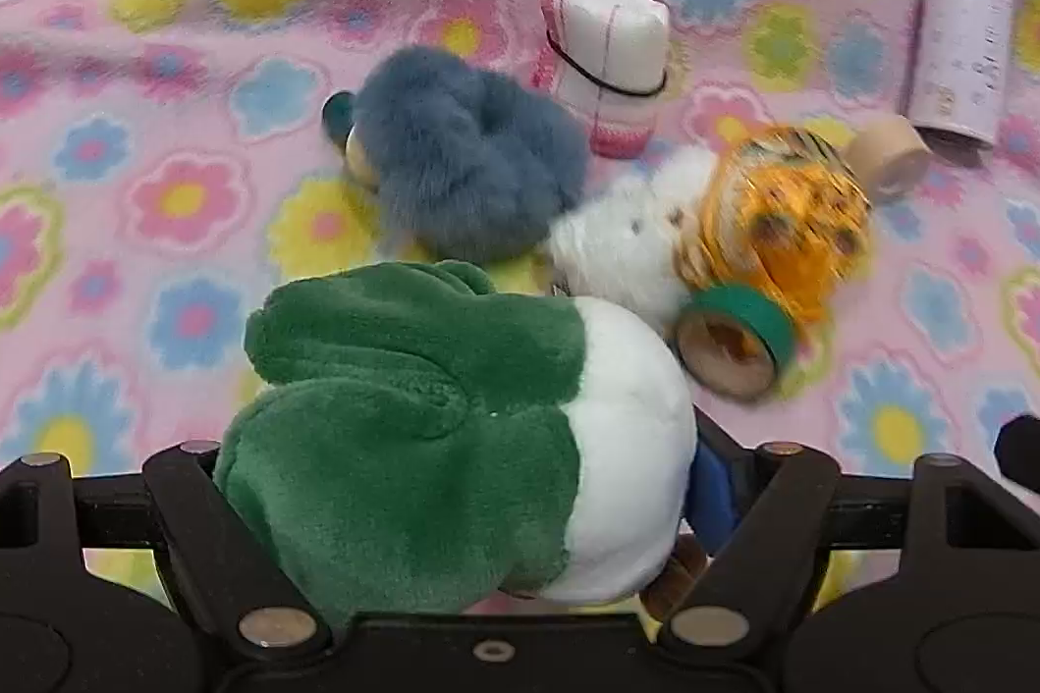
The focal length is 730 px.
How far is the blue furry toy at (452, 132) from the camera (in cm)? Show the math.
Real span ~ 9.7 cm
Endpoints: (392, 55), (538, 242)
Span in pixels = sqrt((538 - 392)**2 + (242 - 55)**2) = 237 px
Distance = focal length * real span / span in pixels = 730 * 9.7 / 237 = 29.9 cm
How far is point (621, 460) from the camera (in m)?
0.10
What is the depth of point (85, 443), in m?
0.23
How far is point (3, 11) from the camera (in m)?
0.32
